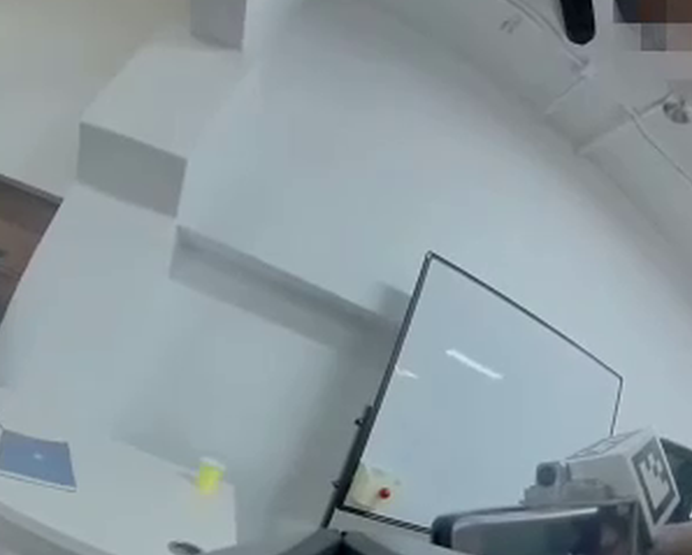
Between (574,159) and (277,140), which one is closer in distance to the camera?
(277,140)

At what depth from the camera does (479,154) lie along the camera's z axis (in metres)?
1.75

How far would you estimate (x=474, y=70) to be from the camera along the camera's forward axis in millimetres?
1990

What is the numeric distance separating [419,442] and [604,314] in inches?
58.90

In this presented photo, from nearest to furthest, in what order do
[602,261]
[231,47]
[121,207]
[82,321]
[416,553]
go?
[416,553] < [82,321] < [121,207] < [231,47] < [602,261]

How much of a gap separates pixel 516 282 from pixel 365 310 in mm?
788

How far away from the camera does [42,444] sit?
1.845 feet

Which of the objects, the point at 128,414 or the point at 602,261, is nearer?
the point at 128,414

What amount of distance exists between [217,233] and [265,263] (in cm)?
20.1

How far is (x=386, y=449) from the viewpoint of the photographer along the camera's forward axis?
0.99 m

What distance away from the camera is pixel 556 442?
3.958 ft

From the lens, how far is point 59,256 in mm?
992

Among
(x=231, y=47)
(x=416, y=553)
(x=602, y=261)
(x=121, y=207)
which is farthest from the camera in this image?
(x=602, y=261)

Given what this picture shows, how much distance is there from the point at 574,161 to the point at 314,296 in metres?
1.92

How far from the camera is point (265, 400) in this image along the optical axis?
1.23 meters

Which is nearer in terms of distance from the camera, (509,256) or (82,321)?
(82,321)

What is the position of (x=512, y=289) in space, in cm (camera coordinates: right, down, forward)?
(76.6, 3.1, 155.8)

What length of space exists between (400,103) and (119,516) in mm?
1873

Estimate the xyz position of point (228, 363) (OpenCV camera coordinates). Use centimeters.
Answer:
(-43.7, 30.7, 122.9)

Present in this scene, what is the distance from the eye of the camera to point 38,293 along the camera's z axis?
3.066 feet

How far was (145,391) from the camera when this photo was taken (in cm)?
110.5

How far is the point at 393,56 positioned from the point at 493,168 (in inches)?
30.48

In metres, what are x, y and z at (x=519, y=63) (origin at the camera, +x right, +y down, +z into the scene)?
(0.982, -1.285, 1.882)
